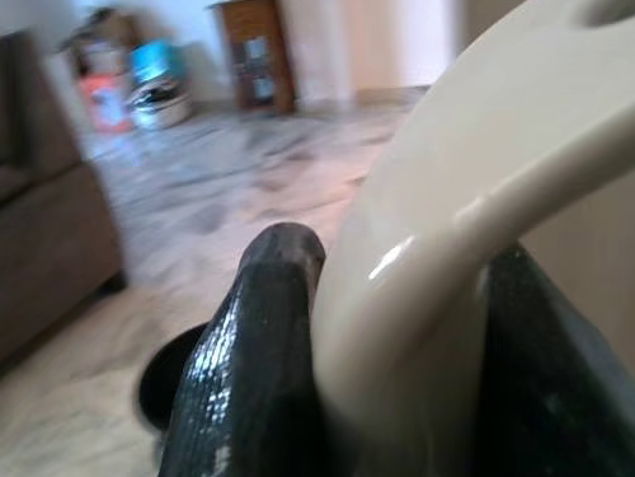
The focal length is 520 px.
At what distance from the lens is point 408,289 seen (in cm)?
8.8

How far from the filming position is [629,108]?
0.240ft

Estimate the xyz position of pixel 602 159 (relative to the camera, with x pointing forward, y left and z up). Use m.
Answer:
(0.076, -0.042, 0.012)

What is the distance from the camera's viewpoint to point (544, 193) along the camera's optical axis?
0.266ft

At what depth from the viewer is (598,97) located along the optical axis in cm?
7.8

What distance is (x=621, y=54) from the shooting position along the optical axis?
0.260 feet

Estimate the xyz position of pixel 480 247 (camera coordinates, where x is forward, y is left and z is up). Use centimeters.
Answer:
(8.5, -2.7, -0.1)

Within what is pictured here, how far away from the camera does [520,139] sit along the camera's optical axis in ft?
0.28

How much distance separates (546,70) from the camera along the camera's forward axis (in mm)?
89

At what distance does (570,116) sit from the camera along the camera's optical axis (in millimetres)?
79

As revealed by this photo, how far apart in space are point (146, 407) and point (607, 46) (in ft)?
2.82

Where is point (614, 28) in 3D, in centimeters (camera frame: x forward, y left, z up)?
(8.4, -4.8, 3.4)

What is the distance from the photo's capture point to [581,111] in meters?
0.08
